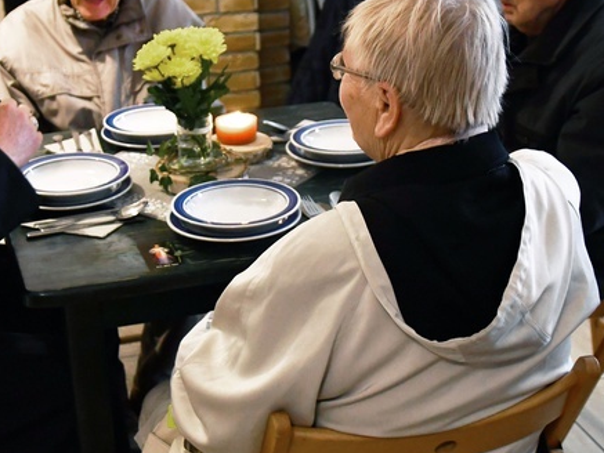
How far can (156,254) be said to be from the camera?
1713 mm

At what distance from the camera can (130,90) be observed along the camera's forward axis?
108 inches

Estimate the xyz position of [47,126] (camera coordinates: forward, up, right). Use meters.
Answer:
(2.69, 0.28, -0.71)

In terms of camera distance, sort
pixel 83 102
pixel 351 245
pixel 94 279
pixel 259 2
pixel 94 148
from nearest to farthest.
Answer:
pixel 351 245 < pixel 94 279 < pixel 94 148 < pixel 83 102 < pixel 259 2

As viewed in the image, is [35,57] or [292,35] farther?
[292,35]

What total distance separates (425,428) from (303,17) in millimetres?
3081

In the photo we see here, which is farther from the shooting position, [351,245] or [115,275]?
[115,275]

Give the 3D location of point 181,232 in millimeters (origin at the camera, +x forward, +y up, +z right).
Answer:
(1758, -11, -216)

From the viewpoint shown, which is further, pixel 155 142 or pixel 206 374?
pixel 155 142

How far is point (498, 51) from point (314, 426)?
59 cm

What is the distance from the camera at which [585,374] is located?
4.74ft

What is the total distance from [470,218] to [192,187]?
0.71 meters

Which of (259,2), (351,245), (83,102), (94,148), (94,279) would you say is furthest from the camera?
(259,2)

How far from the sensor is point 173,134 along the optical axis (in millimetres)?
2262

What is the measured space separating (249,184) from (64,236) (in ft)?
1.26

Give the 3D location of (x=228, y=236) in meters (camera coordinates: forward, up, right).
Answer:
(1.75, -0.02, -0.13)

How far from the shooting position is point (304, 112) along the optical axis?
8.15 feet

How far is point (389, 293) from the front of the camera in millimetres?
1301

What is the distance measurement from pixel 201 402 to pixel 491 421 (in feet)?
1.35

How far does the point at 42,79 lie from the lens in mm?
2637

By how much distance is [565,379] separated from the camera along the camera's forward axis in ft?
4.74

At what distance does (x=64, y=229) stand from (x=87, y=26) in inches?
40.5

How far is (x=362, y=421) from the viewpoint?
1386 millimetres
